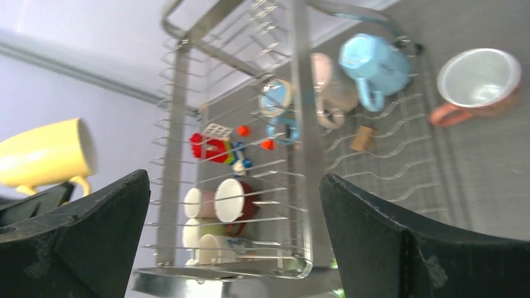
Suppose the blue mug at (375, 64) slid a tiny bit left within the picture. Would its on-screen distance from the salmon mug at (480, 74) grow? yes
Where, left or right, would the yellow mug at (46, 156) be in a top-bottom flipped copy of the picture? left
Sorting by position in the frame with the highest in the image listed first, which of the blue mug at (375, 64) or the yellow mug at (46, 156) comes first? the blue mug
If the arm adds an item to the right end of the row formed by the blue mug at (375, 64) and the salmon mug at (480, 74), which one does it go next to, the blue mug at (375, 64) or the salmon mug at (480, 74)? the salmon mug
A graduated filter darkens the photo progressively toward its bottom edge. Which of the blue mug at (375, 64) or the yellow mug at (46, 156) gets darkened more? the yellow mug
